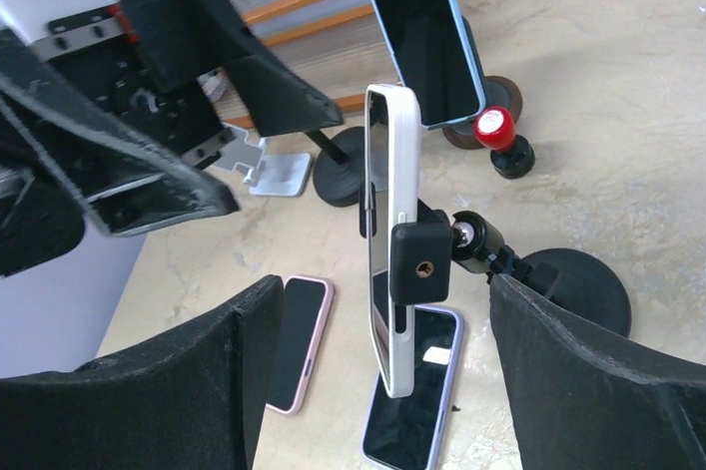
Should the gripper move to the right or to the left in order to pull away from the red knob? left
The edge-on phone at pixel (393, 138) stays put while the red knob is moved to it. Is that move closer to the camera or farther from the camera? closer
